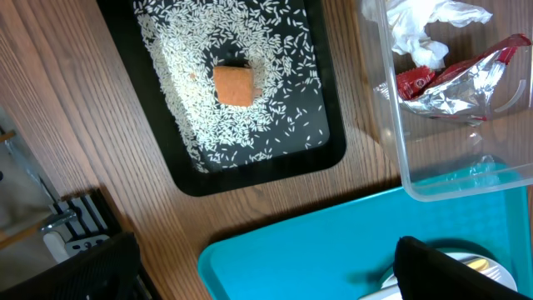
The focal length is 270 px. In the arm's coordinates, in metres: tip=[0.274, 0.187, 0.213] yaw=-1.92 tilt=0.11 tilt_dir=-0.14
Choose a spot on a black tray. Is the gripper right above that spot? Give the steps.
Black tray: at (313, 159)
Spot straight below the gripper: (271, 114)
Offset right in the image ≈ 0.047 m
Offset up in the image ≈ -0.048 m
Image right, in the arm's axes = (cos(yaw), sin(yaw)) = (cos(-1.92), sin(-1.92)) = (-0.342, -0.940)
Image up, in the arm's axes = (-sin(yaw), cos(yaw)) = (0.940, -0.342)
Move = offset right * image right + offset up * image up = 0.047 * (-0.342, -0.940) + (-0.048) * (0.940, -0.342) = (-0.061, -0.028) m
Goal = tip + move = (0.274, 0.187) + (-0.061, -0.028) = (0.213, 0.159) m
Length of the move = sqrt((-0.061)^2 + (-0.028)^2) = 0.067 m
Lined up (within 0.02 m)? 0.067 >= 0.02, so no
